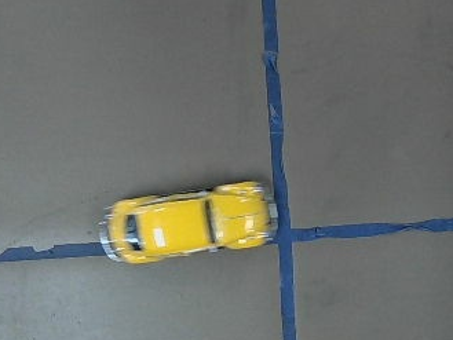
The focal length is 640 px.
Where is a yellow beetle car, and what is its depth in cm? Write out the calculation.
Pixel: (146, 230)
Endpoints: (99, 236), (275, 210)
Apparent span = √((275 - 99)² + (236 - 210)²) = 178 px
Physical span ≈ 13.4 cm
Depth = focal length × physical span / apparent span = 640 × 13.4 / 178 = 48.2 cm
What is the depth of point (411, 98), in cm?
46.8
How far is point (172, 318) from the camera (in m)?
0.494
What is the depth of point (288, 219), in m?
0.483
